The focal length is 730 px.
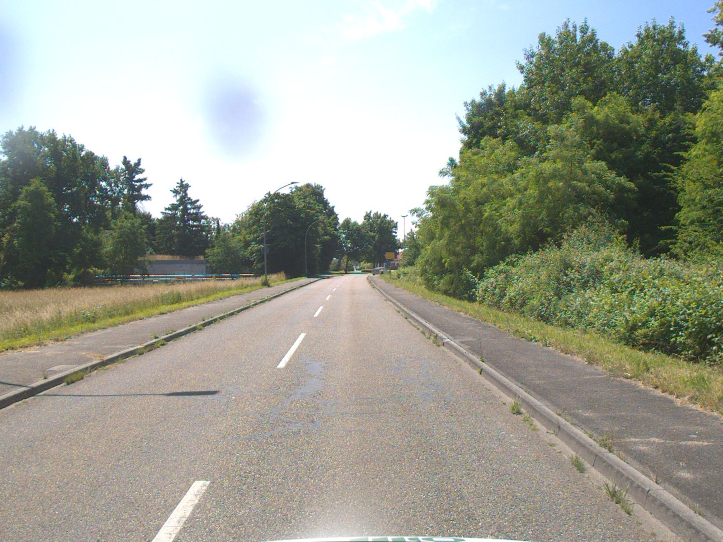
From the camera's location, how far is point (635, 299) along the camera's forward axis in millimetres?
16857

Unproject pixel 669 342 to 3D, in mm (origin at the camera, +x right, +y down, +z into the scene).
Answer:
(5834, 1296, 13791)

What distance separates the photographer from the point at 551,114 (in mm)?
38725

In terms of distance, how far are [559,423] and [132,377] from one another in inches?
254

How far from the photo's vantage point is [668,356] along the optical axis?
12.0 meters

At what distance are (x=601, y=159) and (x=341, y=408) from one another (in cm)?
3283

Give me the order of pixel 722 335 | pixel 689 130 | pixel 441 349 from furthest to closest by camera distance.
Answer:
pixel 689 130, pixel 441 349, pixel 722 335

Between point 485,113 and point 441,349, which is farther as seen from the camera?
point 485,113

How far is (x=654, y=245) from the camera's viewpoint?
3545 centimetres

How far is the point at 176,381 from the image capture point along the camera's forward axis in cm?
1007

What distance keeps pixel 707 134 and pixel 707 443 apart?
28617mm

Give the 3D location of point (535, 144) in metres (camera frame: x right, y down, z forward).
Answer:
(9.58, -6.63, 39.97)

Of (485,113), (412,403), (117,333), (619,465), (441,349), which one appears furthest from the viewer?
(485,113)

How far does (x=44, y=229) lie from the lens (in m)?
78.5

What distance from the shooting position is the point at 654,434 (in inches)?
248

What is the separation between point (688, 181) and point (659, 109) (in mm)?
12880

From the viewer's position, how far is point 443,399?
28.2 ft

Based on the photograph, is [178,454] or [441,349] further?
[441,349]

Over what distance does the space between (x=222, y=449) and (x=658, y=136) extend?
3641 cm

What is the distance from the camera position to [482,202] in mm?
37983

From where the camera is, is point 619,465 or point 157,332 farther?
point 157,332

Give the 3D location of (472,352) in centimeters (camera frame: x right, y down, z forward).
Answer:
(190, 132, 1246)

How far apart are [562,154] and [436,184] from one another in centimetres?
749
